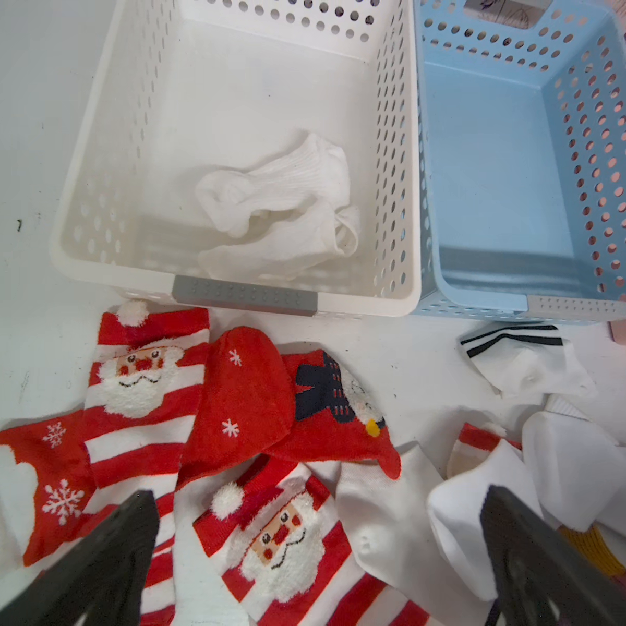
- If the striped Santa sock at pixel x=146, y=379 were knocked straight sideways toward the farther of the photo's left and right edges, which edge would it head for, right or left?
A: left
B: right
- B
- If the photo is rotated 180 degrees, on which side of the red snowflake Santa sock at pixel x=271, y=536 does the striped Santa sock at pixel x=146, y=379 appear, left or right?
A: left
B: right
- B
